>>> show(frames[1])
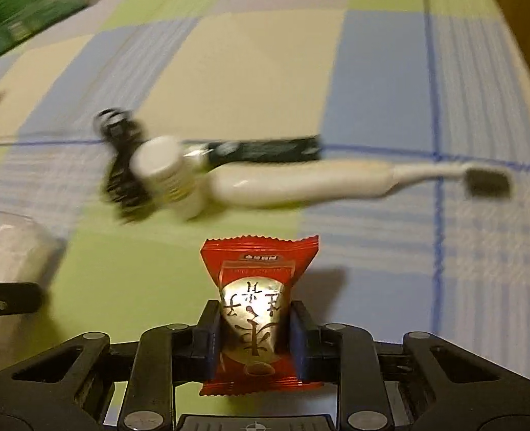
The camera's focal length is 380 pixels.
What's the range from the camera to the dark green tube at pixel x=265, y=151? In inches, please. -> approximately 8.7 inches
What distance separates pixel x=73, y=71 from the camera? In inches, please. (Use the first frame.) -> approximately 13.7 inches
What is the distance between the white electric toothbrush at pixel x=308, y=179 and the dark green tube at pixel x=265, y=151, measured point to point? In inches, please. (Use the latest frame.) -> approximately 1.4 inches
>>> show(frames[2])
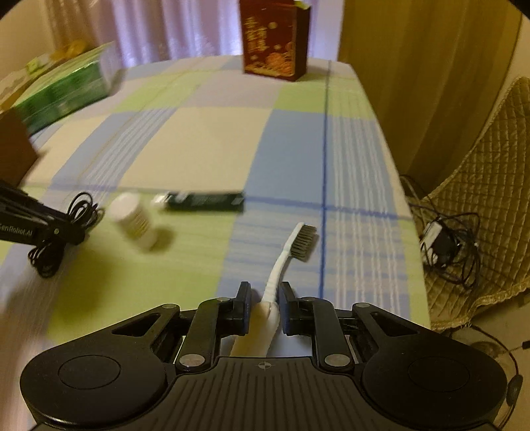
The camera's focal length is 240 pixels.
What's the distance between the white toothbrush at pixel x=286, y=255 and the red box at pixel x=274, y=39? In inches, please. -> approximately 13.9 inches
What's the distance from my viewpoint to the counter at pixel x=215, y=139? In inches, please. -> approximately 10.8 inches
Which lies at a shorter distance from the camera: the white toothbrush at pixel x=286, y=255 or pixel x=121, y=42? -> the white toothbrush at pixel x=286, y=255
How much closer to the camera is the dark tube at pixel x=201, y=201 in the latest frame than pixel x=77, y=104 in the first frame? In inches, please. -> 4.1 inches
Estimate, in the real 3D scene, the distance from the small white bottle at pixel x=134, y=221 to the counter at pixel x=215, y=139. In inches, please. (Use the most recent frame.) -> approximately 6.0 inches
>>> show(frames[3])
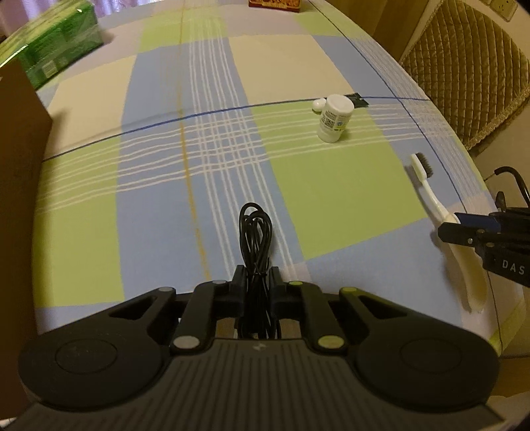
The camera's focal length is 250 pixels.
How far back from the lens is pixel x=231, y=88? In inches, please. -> approximately 10.4 inches
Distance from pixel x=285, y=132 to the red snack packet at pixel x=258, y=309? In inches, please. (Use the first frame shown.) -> approximately 5.8 inches
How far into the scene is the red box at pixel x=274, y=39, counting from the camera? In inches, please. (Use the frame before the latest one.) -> approximately 12.3 inches
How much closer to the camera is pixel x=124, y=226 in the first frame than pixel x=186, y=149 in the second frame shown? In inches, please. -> 1.7 inches
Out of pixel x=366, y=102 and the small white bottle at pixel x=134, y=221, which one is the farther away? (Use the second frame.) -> pixel x=366, y=102
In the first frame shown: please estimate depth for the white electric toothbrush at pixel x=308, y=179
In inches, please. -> approximately 7.9 inches
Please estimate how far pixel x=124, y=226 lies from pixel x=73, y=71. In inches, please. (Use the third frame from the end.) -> approximately 9.2 inches
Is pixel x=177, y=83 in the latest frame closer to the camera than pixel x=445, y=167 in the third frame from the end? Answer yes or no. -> no
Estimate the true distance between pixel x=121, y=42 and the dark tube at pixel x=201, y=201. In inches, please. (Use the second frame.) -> approximately 65.2 inches
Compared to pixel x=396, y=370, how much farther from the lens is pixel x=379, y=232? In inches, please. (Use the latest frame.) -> approximately 6.3 inches
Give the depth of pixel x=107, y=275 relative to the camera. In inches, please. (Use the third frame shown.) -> approximately 6.7 inches
